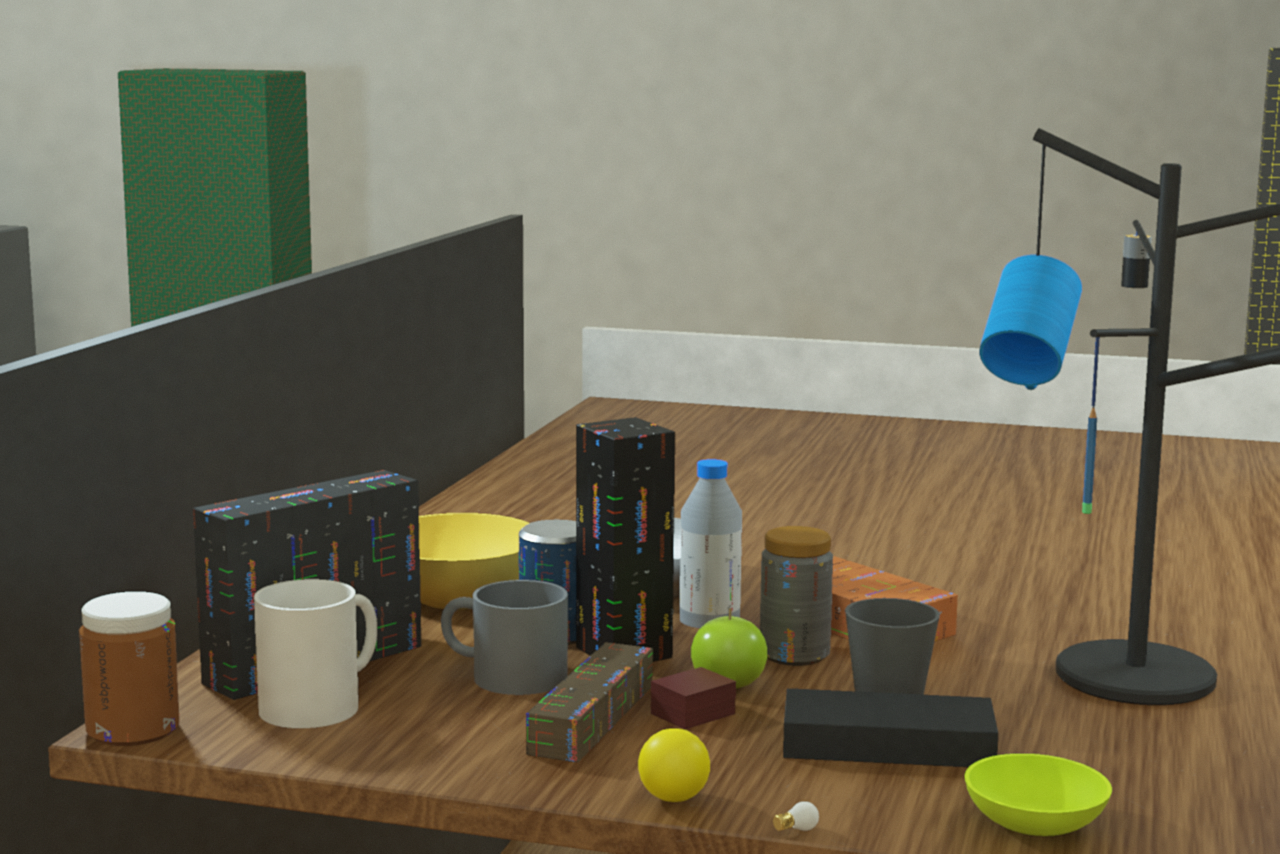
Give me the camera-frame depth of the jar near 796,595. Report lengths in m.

About 1.74 m

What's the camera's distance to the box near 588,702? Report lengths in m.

About 1.56 m

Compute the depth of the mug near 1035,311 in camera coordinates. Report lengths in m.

About 1.65 m

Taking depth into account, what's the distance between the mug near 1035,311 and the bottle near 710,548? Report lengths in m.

About 0.41 m

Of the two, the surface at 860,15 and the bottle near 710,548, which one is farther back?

The surface at 860,15

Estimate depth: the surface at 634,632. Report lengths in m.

About 1.74 m

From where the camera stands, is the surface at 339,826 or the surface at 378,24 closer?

The surface at 339,826

